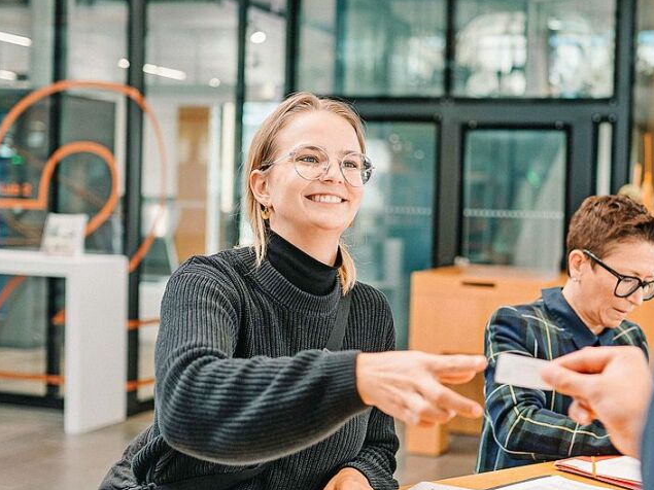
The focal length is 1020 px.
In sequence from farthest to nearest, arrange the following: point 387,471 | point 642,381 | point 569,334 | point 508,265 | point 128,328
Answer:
point 508,265, point 128,328, point 569,334, point 387,471, point 642,381

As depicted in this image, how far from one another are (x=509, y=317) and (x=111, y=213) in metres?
4.96

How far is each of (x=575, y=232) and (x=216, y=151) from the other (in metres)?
5.66

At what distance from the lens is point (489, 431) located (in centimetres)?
268

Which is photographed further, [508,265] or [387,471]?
[508,265]

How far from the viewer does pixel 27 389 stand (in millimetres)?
7273

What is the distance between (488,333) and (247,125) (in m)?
6.06

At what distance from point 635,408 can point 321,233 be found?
3.45 ft

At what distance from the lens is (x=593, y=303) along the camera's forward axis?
9.07 feet

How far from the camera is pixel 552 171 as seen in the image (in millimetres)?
8349

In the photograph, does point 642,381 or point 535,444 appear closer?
point 642,381

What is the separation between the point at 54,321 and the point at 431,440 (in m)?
2.81

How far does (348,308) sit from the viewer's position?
2.25 m

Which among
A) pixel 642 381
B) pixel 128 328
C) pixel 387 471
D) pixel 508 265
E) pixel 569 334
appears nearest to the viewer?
pixel 642 381

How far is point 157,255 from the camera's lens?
7.51m

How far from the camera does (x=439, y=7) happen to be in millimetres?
8727

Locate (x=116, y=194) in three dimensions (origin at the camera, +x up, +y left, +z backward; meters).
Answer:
(0.36, 1.47, -7.29)

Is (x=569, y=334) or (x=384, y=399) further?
(x=569, y=334)

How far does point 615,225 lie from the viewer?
271cm

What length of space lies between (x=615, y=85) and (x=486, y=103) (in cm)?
107

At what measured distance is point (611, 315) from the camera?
2.77m

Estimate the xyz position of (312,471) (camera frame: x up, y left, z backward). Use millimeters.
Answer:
(-452, 28, -2042)

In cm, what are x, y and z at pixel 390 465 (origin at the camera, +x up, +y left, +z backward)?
(-48, -14, -224)
